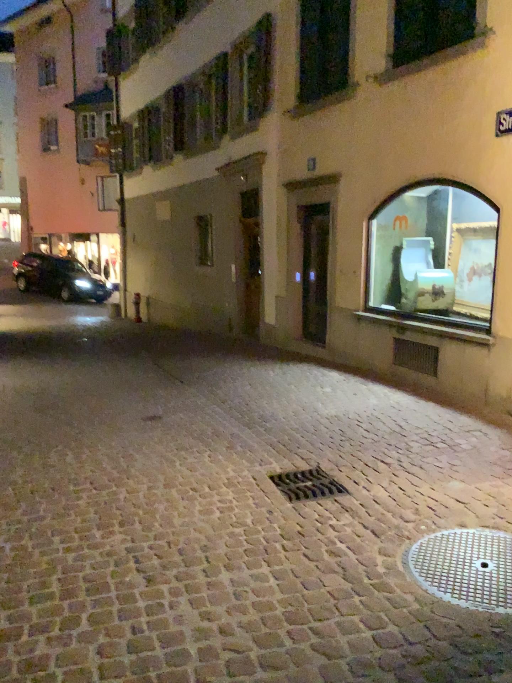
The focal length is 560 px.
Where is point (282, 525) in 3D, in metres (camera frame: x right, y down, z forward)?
(0.15, 1.00, 2.96)

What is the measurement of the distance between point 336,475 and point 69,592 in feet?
6.17

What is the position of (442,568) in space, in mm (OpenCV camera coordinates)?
(839, 1047, 2525)

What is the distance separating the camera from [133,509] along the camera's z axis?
10.3 feet

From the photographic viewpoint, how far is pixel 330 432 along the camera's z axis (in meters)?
4.53

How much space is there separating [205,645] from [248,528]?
3.03 ft

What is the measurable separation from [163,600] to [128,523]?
759 millimetres

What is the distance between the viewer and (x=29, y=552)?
8.64 ft

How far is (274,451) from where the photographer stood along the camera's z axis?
4168 mm

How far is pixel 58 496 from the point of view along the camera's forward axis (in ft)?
10.8

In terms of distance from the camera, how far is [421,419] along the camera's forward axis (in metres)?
4.74

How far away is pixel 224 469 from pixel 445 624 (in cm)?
192

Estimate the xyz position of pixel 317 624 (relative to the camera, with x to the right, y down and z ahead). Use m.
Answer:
(0.24, 1.10, 2.14)

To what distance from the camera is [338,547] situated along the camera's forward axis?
2.73 m

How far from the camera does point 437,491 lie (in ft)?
11.0

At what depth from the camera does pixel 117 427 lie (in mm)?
4684
